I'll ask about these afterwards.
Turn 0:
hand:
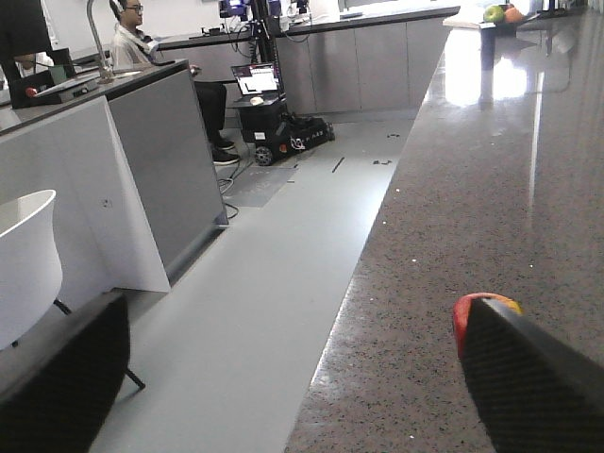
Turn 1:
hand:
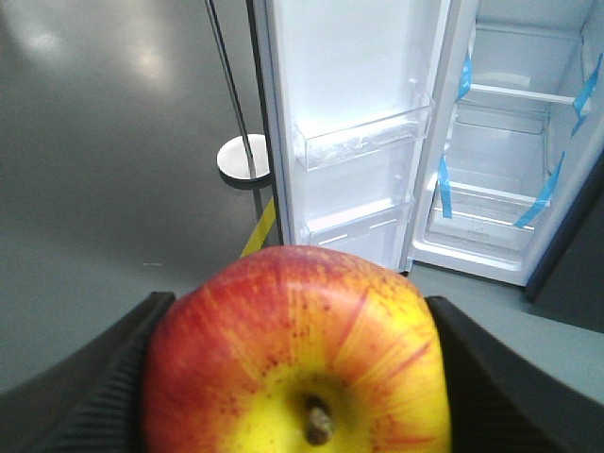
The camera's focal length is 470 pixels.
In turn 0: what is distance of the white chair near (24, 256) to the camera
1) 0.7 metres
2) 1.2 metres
2) 1.2 metres
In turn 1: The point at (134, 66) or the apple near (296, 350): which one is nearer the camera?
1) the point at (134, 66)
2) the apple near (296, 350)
2) the apple near (296, 350)
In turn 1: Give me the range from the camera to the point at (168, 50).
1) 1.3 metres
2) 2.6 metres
2) 2.6 metres
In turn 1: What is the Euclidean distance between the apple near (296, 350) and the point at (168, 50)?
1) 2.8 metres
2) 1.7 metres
1) 2.8 metres
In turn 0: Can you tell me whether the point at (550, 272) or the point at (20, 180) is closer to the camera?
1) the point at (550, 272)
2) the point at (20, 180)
1) the point at (550, 272)
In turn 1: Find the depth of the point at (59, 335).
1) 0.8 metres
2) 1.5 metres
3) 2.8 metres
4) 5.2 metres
2) 1.5 metres
